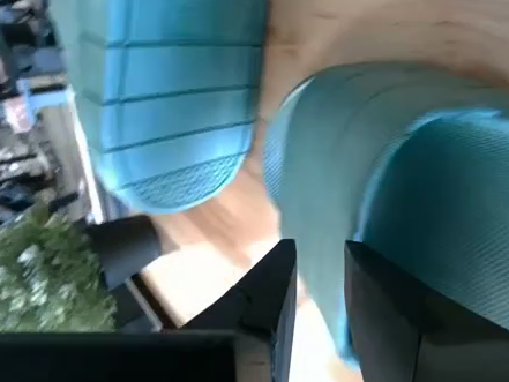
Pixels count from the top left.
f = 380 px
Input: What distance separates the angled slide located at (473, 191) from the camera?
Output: Maybe 5 inches.
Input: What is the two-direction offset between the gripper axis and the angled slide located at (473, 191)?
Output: 2 inches to the right and 0 inches up to line up with the angled slide located at (473, 191).
